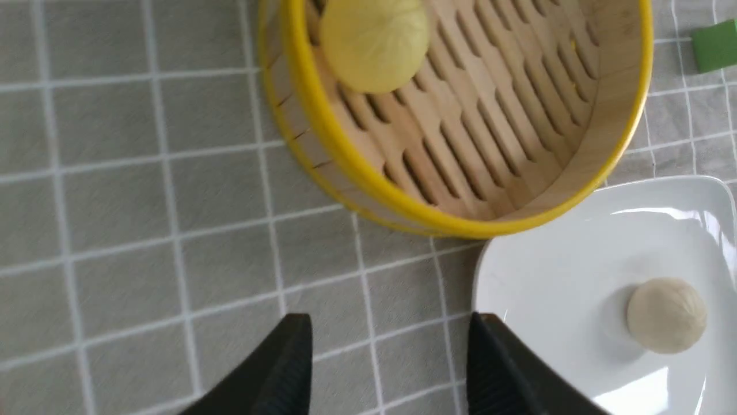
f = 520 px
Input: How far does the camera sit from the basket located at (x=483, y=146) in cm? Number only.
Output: 28.7
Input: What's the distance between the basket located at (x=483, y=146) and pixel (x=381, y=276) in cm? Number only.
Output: 9.2
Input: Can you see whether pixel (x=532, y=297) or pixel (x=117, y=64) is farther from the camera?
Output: pixel (x=532, y=297)
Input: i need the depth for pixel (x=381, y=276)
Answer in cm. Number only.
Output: 29.1
